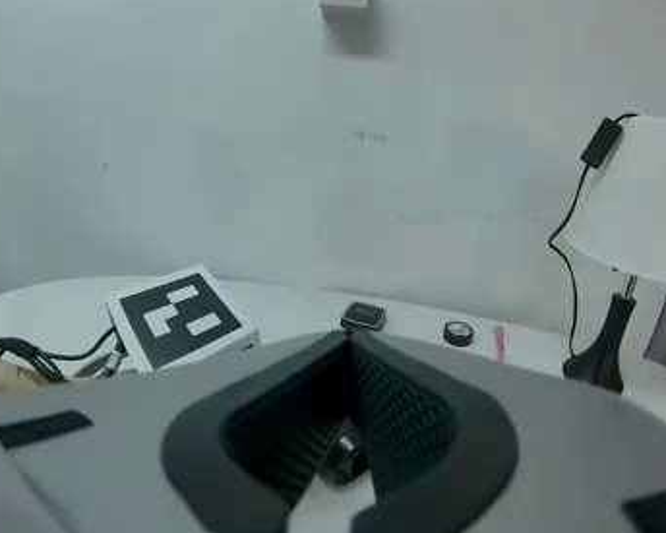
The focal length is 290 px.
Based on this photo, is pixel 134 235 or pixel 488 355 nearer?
pixel 488 355

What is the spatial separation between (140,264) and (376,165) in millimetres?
577

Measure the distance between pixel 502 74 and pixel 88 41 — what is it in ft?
3.066

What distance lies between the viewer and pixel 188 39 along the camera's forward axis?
0.433 m

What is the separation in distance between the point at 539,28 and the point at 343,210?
0.554 m

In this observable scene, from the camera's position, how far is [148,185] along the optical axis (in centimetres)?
55.7

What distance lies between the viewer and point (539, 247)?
1.800ft

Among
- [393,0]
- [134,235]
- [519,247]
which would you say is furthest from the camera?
[134,235]

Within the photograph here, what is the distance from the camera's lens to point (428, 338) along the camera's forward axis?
0.476 m

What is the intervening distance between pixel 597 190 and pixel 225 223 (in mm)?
611

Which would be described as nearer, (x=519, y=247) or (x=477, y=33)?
(x=477, y=33)

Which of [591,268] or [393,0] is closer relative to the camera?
[393,0]

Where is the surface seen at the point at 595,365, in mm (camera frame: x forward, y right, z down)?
(341, 365, 166)

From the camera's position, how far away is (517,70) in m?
0.415

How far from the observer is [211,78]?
463 millimetres

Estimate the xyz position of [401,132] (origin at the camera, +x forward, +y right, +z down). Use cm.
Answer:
(47.9, 12.5, -23.7)

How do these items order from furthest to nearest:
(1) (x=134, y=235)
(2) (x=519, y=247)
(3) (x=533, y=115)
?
(1) (x=134, y=235)
(2) (x=519, y=247)
(3) (x=533, y=115)

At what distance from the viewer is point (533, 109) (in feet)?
1.450

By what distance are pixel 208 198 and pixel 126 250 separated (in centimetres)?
26.6

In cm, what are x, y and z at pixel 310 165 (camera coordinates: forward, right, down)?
(51.4, -4.2, -18.2)

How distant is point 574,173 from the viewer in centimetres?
48.5

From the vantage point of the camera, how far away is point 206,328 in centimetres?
15.9

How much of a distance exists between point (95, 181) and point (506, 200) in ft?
2.983
